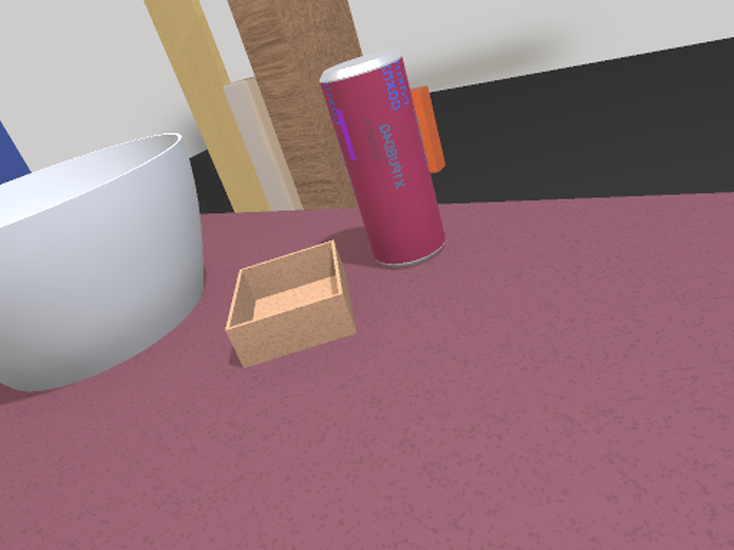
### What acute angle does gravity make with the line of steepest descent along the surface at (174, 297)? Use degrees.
22

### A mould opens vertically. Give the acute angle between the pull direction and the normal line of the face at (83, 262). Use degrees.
77

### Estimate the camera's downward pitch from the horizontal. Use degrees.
26

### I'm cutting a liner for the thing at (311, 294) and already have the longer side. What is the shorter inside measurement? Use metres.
0.065

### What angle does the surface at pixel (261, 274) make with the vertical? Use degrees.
0

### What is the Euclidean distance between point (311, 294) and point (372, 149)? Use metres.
0.107

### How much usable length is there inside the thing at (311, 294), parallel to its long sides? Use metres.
0.077

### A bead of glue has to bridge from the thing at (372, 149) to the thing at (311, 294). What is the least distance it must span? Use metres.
0.023

